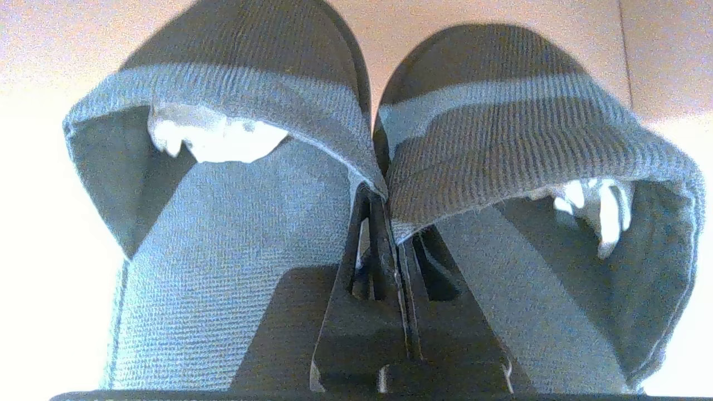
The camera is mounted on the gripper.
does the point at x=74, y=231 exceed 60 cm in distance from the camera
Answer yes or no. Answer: No
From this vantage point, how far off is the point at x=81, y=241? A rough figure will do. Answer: Approximately 28 cm.
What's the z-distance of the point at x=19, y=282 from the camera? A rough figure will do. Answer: I'd estimate 28 cm.
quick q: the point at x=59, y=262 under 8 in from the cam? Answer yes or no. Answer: No
